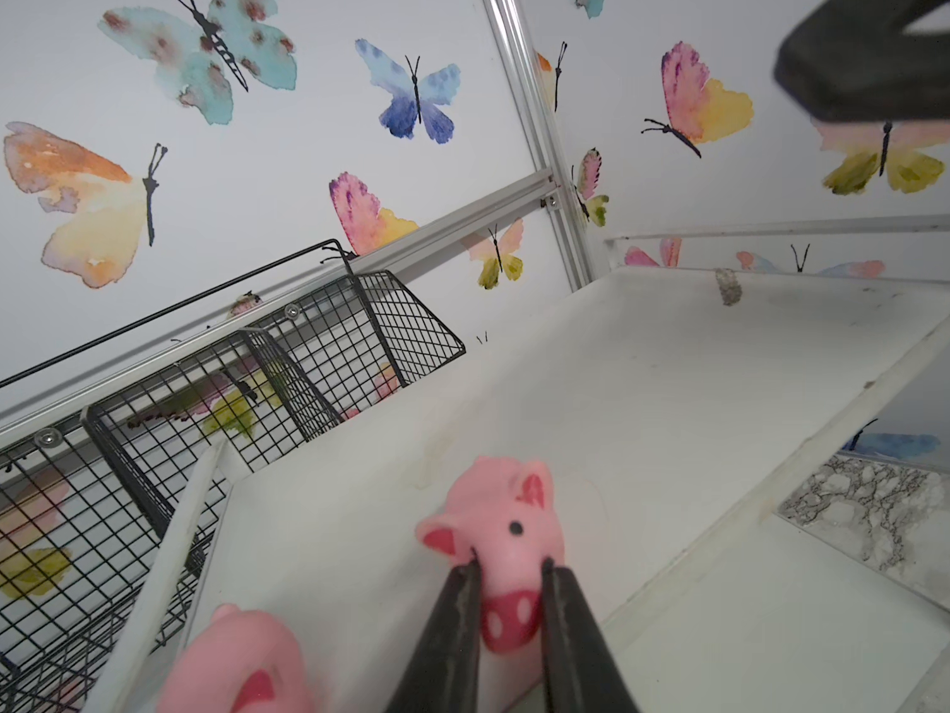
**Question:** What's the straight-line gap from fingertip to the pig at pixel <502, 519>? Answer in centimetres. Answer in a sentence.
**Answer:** From the end effector fingertips to the pig at pixel <502, 519> it is 1.3 centimetres.

